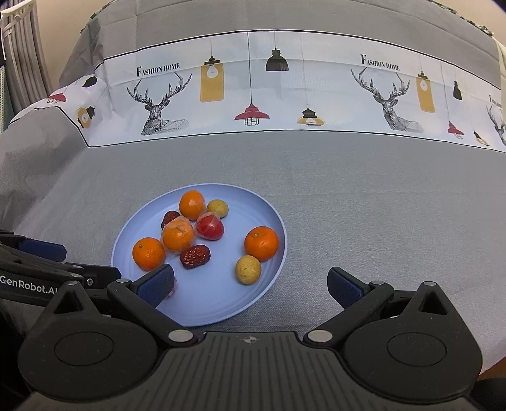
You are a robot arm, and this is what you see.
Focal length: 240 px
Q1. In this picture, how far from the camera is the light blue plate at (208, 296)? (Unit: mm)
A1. 225

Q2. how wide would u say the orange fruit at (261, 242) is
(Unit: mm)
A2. 35

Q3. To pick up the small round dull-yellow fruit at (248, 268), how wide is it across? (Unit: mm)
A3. 25

